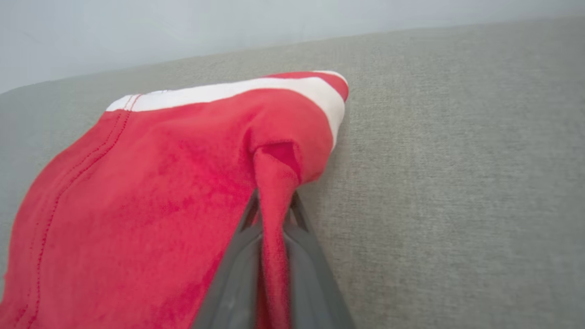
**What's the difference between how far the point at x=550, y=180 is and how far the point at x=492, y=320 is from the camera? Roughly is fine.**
Around 0.03 meters, I think.

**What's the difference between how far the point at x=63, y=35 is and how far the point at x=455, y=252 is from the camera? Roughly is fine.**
Around 0.31 meters, I think.

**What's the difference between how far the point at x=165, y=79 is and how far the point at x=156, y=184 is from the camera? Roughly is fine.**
Around 0.10 meters, I think.

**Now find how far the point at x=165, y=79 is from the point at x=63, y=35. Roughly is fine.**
About 0.38 meters.

